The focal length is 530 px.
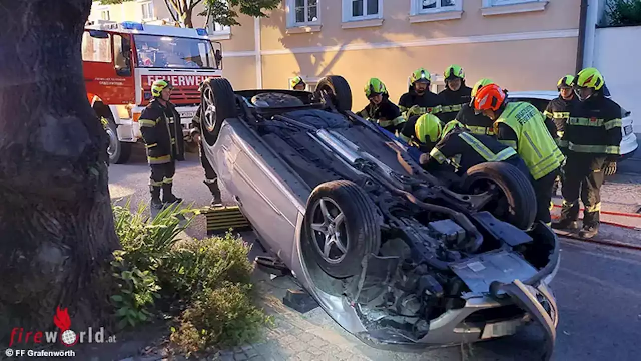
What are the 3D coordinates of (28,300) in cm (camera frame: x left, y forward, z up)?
(176, 318, -72)

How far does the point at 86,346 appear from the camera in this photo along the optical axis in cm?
327

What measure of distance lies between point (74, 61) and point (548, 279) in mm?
3137

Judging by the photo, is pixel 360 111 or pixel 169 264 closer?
pixel 169 264

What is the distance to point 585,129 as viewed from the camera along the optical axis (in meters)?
5.84

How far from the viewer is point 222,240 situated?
436cm

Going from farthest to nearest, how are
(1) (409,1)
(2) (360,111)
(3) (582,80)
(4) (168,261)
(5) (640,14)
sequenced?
1. (1) (409,1)
2. (5) (640,14)
3. (2) (360,111)
4. (3) (582,80)
5. (4) (168,261)

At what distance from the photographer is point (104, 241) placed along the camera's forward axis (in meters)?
3.49

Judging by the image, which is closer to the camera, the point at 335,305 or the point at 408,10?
the point at 335,305

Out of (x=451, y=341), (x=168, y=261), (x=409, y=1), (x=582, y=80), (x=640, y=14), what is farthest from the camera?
(x=409, y=1)

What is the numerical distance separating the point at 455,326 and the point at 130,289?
81.9 inches

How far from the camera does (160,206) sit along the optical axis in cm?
690

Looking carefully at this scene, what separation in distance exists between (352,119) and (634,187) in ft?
17.3

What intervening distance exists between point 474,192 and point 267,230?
1.67 metres

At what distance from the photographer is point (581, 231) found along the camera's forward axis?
5.93 meters

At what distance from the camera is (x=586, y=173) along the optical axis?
596cm

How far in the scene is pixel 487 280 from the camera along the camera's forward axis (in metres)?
3.01

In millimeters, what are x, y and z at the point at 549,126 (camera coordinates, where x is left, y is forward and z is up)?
(-2541, 5852, 603)

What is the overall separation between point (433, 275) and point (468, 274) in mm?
198

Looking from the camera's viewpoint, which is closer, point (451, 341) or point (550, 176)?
point (451, 341)

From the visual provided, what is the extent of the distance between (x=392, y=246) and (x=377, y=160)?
1.29m

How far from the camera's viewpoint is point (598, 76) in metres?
5.58

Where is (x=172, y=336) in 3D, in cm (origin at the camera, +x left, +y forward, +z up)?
(93, 332, -98)
